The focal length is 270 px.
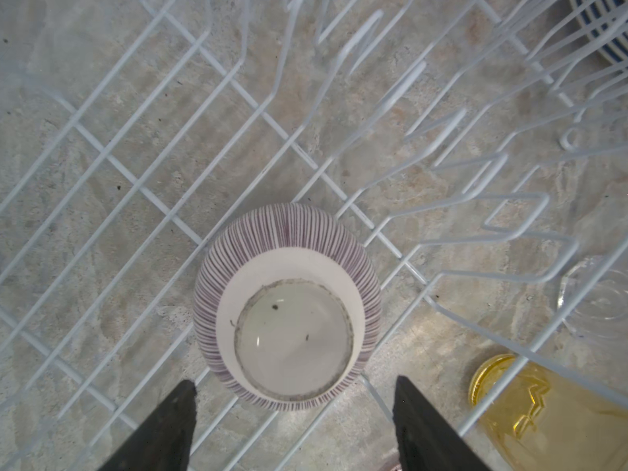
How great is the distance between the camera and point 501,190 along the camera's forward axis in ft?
0.713

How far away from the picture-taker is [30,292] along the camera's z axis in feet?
0.540

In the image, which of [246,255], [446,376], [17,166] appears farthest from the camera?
[446,376]

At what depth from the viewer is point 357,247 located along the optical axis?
0.436ft

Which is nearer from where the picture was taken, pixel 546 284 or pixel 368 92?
pixel 368 92

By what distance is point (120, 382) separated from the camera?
176mm

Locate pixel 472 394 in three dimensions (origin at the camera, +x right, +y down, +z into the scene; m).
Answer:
(0.121, 0.115, 0.216)

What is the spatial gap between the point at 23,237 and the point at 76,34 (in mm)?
132

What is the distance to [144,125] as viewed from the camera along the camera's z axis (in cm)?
17.4

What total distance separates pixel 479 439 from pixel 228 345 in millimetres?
227

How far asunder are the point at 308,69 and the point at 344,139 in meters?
0.052

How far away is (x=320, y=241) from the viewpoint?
126 mm

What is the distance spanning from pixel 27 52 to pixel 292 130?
180 mm

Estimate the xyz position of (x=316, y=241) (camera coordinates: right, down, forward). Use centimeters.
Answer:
(0.0, 0.3, 12.5)

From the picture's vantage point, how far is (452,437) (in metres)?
0.070

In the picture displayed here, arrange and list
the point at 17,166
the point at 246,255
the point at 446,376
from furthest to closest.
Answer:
the point at 446,376 → the point at 17,166 → the point at 246,255

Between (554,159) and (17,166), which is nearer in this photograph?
(17,166)

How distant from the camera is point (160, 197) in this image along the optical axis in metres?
0.177

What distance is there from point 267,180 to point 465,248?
0.513 feet

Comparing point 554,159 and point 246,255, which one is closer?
point 246,255

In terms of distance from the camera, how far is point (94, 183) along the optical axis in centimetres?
16.9

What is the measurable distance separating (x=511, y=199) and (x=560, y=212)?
4.2 cm

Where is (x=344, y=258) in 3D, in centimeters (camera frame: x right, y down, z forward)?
(1.4, 1.1, 12.6)
